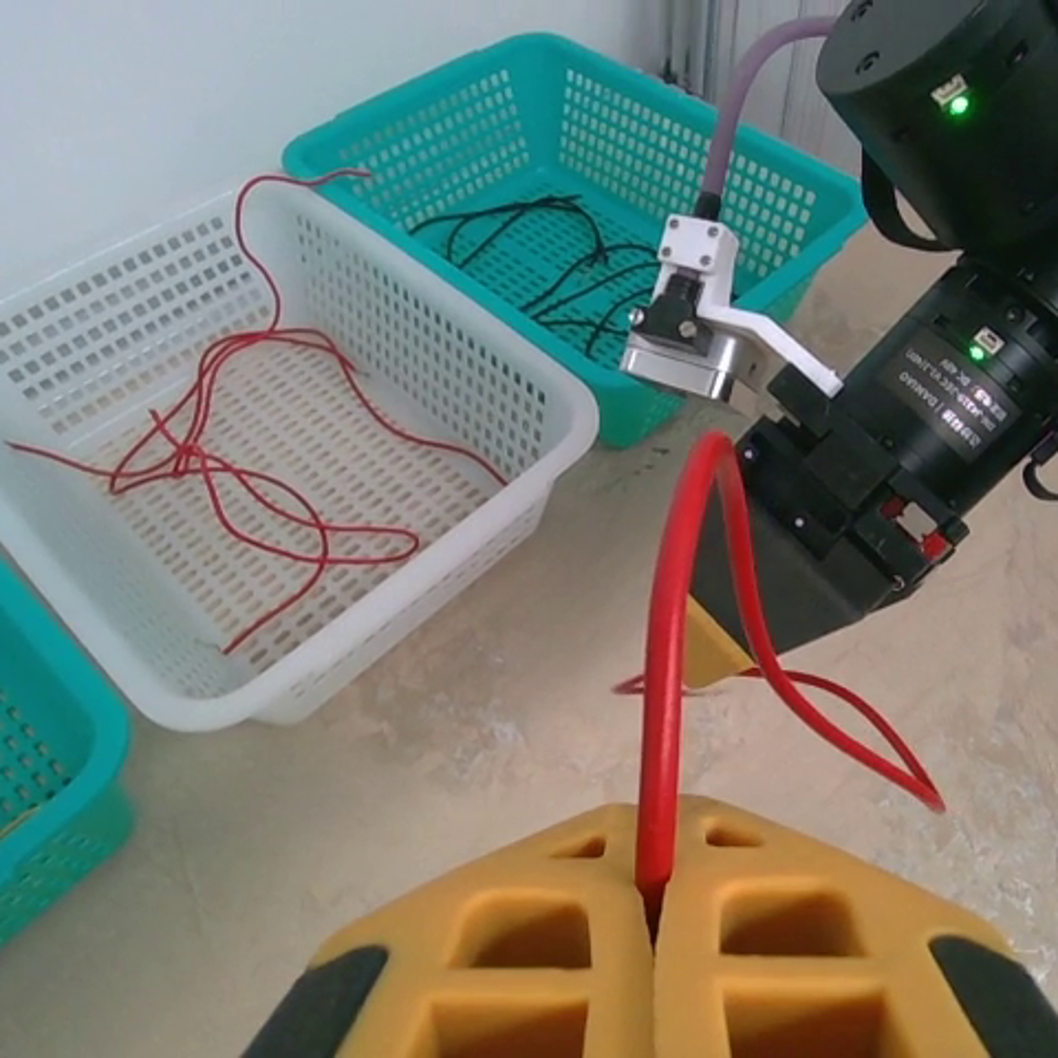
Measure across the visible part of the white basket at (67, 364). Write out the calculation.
Actual span ≈ 26.9 cm
Opposite edges: (42, 593), (431, 275)
Apparent span = √((431 - 42)² + (593 - 275)²) = 502 px
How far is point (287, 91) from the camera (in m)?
0.680
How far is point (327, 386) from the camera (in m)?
0.605
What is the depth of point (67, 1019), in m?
0.385
